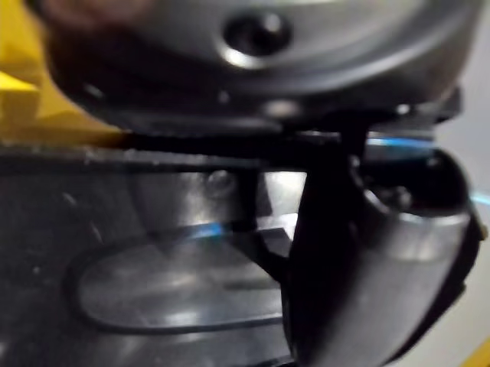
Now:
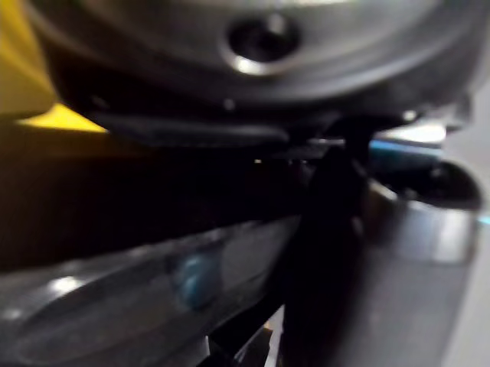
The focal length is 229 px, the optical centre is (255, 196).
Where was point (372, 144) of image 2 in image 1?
moved
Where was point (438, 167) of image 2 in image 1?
on the gripper
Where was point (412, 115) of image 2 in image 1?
moved
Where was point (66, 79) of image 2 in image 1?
on the gripper
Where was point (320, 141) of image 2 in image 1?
on the gripper
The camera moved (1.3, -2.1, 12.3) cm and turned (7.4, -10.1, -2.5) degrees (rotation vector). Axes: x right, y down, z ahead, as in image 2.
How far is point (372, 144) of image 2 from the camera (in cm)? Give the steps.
In image 1: it moved, so can't triangulate
Estimated depth ≈ 5.3 cm
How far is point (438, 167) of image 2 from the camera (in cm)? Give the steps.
In image 1: it moves with the camera, so can't triangulate
Estimated depth ≈ 5.2 cm
